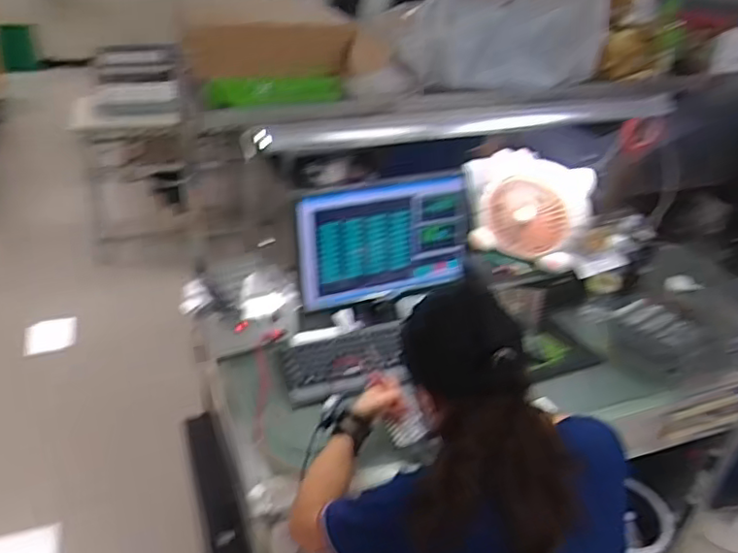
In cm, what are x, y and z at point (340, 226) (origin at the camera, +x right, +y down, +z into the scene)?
(-6.3, -10.9, 134.6)

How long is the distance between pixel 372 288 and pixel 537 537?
2.395 feet

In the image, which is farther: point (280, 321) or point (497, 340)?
point (280, 321)

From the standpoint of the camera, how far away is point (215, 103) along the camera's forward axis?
1007 millimetres

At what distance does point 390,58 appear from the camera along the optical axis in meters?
1.027

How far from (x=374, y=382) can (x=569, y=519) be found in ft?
1.400

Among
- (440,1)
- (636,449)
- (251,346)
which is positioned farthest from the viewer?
(636,449)

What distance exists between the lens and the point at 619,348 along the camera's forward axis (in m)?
1.511

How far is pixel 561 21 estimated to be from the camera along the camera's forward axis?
1.072 metres

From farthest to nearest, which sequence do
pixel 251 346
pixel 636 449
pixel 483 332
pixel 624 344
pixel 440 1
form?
pixel 636 449
pixel 624 344
pixel 251 346
pixel 440 1
pixel 483 332

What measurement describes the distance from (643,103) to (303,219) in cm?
77.9

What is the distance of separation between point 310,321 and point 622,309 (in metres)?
0.715

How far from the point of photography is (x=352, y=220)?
1.367m

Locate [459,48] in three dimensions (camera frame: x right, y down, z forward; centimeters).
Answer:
(15.5, -39.2, 107.3)

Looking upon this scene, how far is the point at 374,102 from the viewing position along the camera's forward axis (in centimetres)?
109.6

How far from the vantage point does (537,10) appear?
1099 mm

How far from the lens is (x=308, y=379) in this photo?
128.2 centimetres

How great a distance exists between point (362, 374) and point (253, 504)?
0.315 m

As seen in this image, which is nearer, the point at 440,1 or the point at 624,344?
the point at 440,1

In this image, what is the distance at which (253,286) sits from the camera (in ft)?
4.055

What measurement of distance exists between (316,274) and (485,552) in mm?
702

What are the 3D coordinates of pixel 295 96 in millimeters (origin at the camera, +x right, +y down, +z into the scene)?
(-120, -293, 1000)
